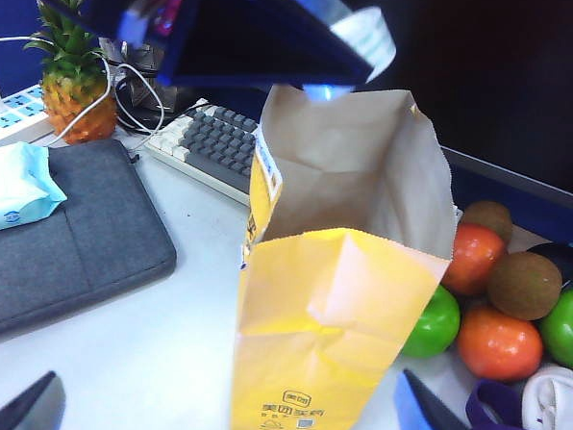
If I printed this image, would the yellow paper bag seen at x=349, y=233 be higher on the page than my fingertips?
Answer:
yes
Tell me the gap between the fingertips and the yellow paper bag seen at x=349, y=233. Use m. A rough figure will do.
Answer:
0.12
